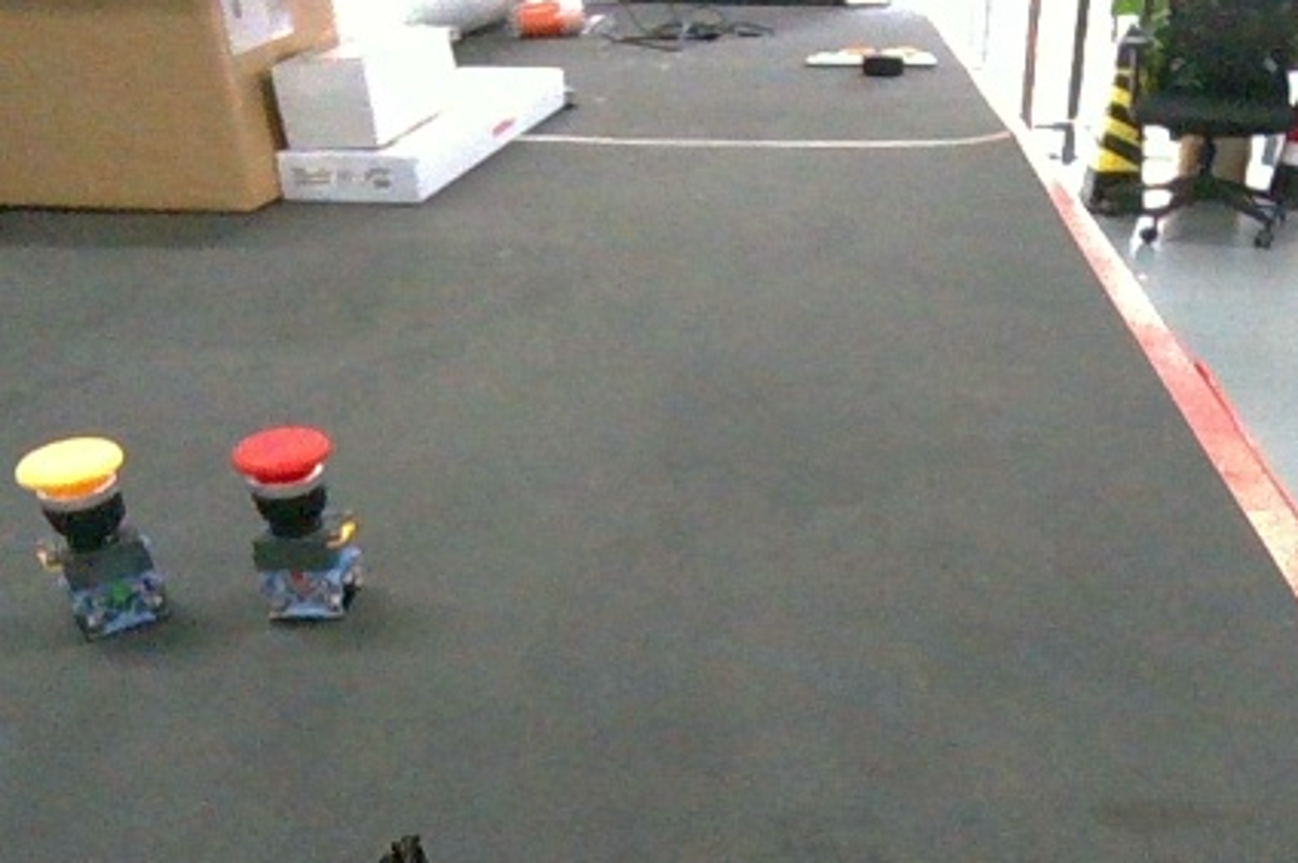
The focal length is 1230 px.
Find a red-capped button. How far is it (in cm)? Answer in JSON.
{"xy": [280, 457], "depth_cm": 49.6}
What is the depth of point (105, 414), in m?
0.738
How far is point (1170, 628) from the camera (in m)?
0.541
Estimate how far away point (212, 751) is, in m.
0.454
